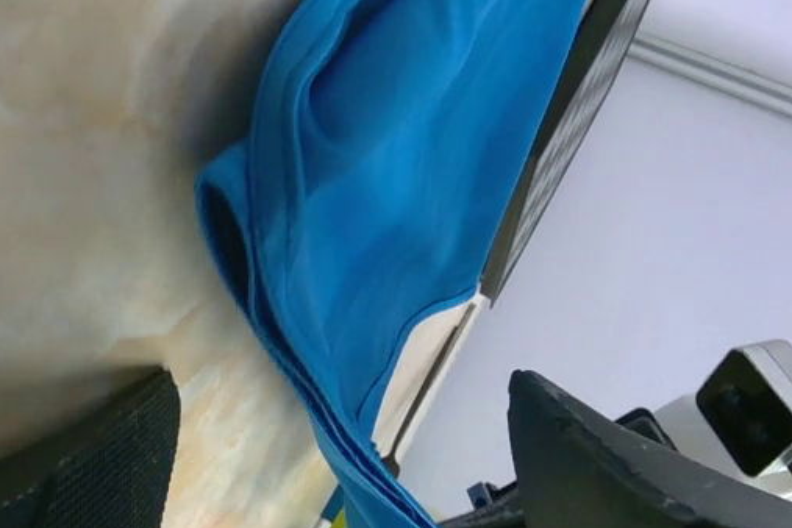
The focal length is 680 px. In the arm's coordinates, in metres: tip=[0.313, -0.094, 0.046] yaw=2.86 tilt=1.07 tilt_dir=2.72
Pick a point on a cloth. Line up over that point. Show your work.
Cloth: at (352, 202)
Spot straight below the gripper: (293, 362)
Offset right in the picture ≈ 0.047 m
Offset up in the picture ≈ 0.003 m
Picture right, in the arm's axes = (cos(yaw), sin(yaw)) = (cos(2.86), sin(2.86)) = (-0.961, 0.278)
Picture up, in the arm's axes = (-sin(yaw), cos(yaw)) = (-0.278, -0.961)
Move = offset right × picture right + offset up × picture up = 0.047 × (-0.961, 0.278) + 0.003 × (-0.278, -0.961) = (-0.046, 0.010) m
Goal = tip + move = (0.313, -0.094) + (-0.046, 0.010) = (0.267, -0.084) m
Length of the move = √((-0.046)² + 0.010²) = 0.047 m
Lined up before the move (within 0.02 m)? 0.047 ≥ 0.02, so no
